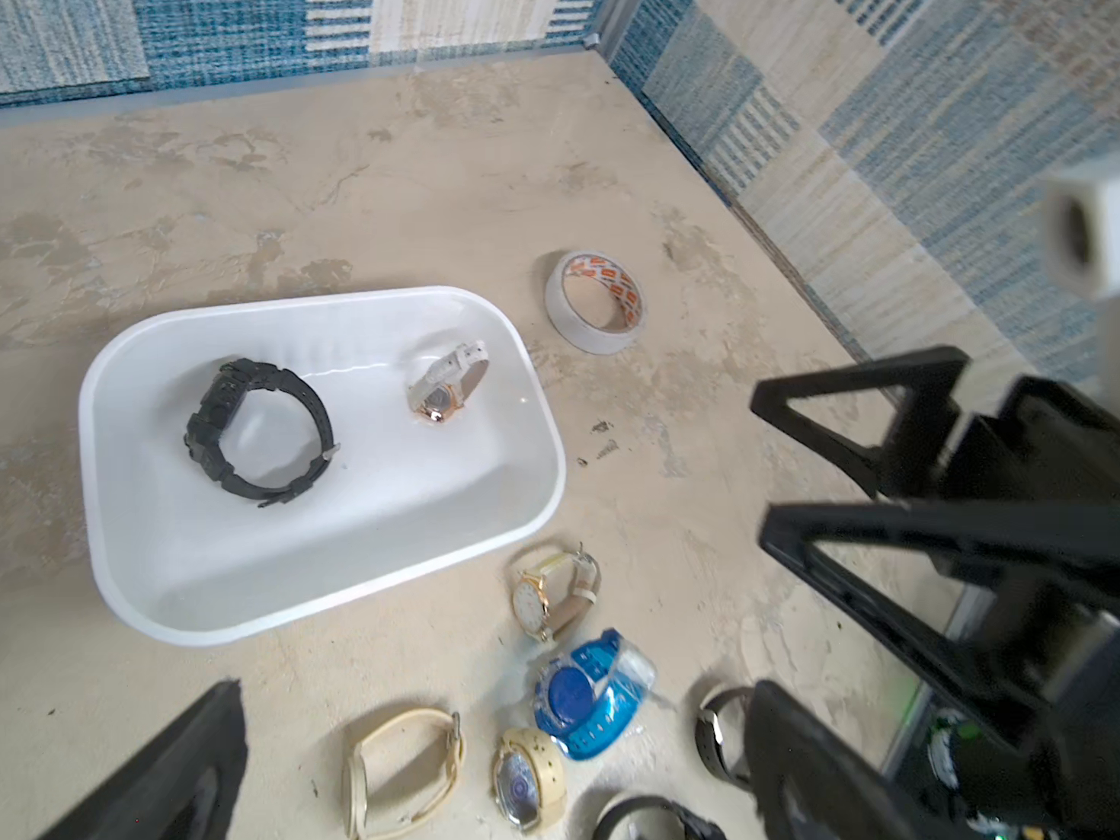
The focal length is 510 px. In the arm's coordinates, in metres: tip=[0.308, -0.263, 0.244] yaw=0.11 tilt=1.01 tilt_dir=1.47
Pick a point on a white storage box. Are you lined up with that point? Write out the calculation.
White storage box: at (210, 567)
Going straight down, the gripper lands at: (369, 713)
Error right in the picture ≈ -0.094 m
Error up in the picture ≈ 0.066 m
Picture right, in the arm's axes = (cos(yaw), sin(yaw)) = (cos(0.11), sin(0.11)) = (0.994, 0.110)
Picture up, in the arm's axes = (-sin(yaw), cos(yaw)) = (-0.110, 0.994)
Move = error right · picture right + error up · picture up = -0.094 · (0.994, 0.110) + 0.066 · (-0.110, 0.994) = (-0.101, 0.055) m
Target = tip + move = (0.308, -0.263) + (-0.101, 0.055) = (0.207, -0.208) m
Distance to move = √((-0.101)² + 0.055²) = 0.115 m
Lined up (within 0.02 m)? 0.115 ≥ 0.02, so no
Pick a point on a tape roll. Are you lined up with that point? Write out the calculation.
Tape roll: at (596, 339)
Going straight down, the gripper lands at: (369, 713)
Error right in the picture ≈ 0.152 m
Error up in the picture ≈ 0.256 m
Picture right, in the arm's axes = (cos(yaw), sin(yaw)) = (cos(0.11), sin(0.11)) = (0.994, 0.110)
Picture up, in the arm's axes = (-sin(yaw), cos(yaw)) = (-0.110, 0.994)
Move = error right · picture right + error up · picture up = 0.152 · (0.994, 0.110) + 0.256 · (-0.110, 0.994) = (0.123, 0.271) m
Target = tip + move = (0.308, -0.263) + (0.123, 0.271) = (0.431, 0.008) m
Distance to move = √(0.123² + 0.271²) = 0.298 m
Lined up (within 0.02 m)? 0.298 ≥ 0.02, so no
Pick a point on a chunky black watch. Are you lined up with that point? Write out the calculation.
Chunky black watch: at (245, 377)
Going straight down, the gripper lands at: (369, 713)
Error right in the picture ≈ -0.093 m
Error up in the picture ≈ 0.155 m
Picture right, in the arm's axes = (cos(yaw), sin(yaw)) = (cos(0.11), sin(0.11)) = (0.994, 0.110)
Picture up, in the arm's axes = (-sin(yaw), cos(yaw)) = (-0.110, 0.994)
Move = error right · picture right + error up · picture up = -0.093 · (0.994, 0.110) + 0.155 · (-0.110, 0.994) = (-0.109, 0.144) m
Target = tip + move = (0.308, -0.263) + (-0.109, 0.144) = (0.199, -0.119) m
Distance to move = √((-0.109)² + 0.144²) = 0.181 m
Lined up (within 0.02 m)? 0.181 ≥ 0.02, so no
